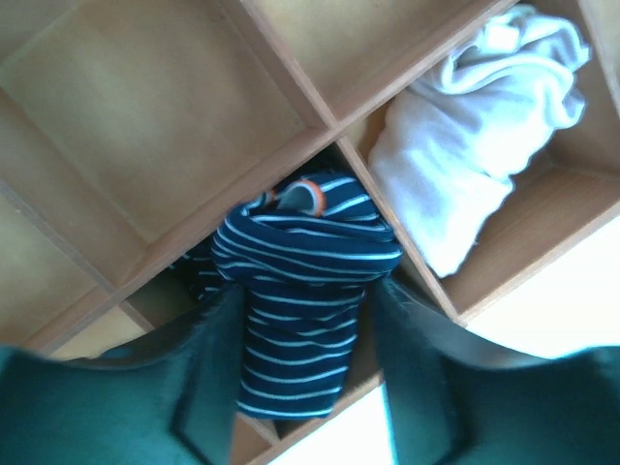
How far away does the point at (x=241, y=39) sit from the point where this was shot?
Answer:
The depth of the point at (x=241, y=39) is 6.3 in.
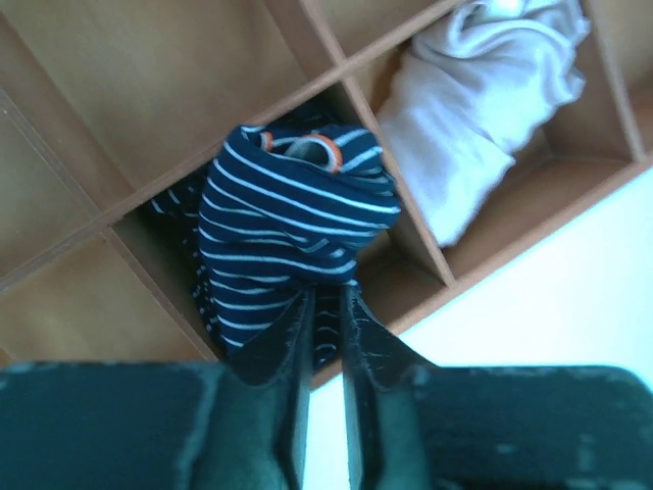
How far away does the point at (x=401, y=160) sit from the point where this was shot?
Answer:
The depth of the point at (x=401, y=160) is 6.4 in.
